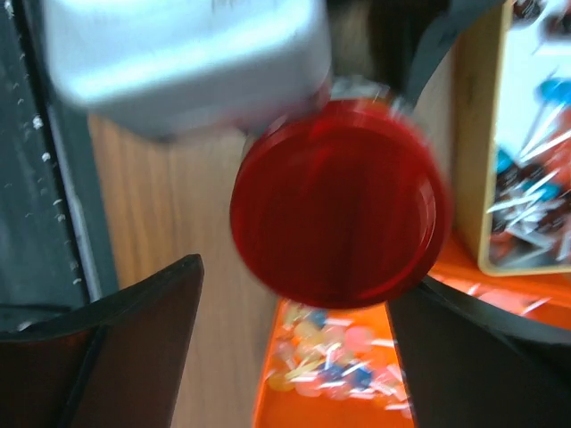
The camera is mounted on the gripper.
Q: The red lid at (x=342, y=213): nearer than 10cm to the end effector's fingertips?
A: No
B: Yes
A: B
